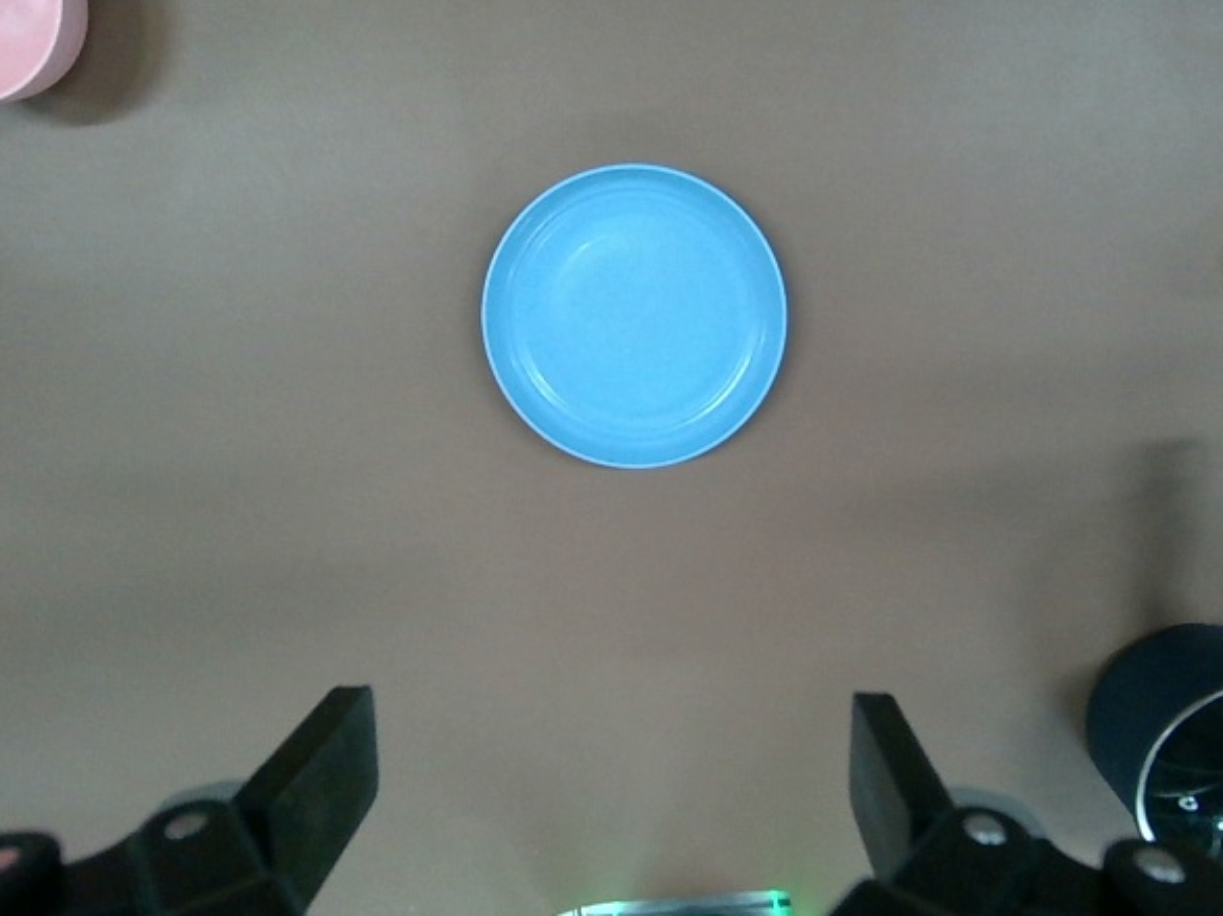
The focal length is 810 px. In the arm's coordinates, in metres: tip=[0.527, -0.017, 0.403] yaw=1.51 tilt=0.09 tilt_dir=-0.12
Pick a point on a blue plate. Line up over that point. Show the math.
Blue plate: pixel (634, 289)
Spot straight below the gripper: (655, 383)
Error right in the picture: about -0.013 m
Error up in the picture: about 0.064 m
Picture right, in the arm's axes = (cos(yaw), sin(yaw)) = (cos(1.51), sin(1.51)) = (0.061, 0.998)
Picture up, in the arm's axes = (-sin(yaw), cos(yaw)) = (-0.998, 0.061)
Move = error right * picture right + error up * picture up = -0.013 * (0.061, 0.998) + 0.064 * (-0.998, 0.061) = (-0.065, -0.009) m
Goal = tip + move = (0.527, -0.017) + (-0.065, -0.009) = (0.462, -0.026) m
Distance to move = sqrt((-0.065)^2 + (-0.009)^2) = 0.066 m
Already lined up (within 0.02 m)? 0.066 >= 0.02, so no
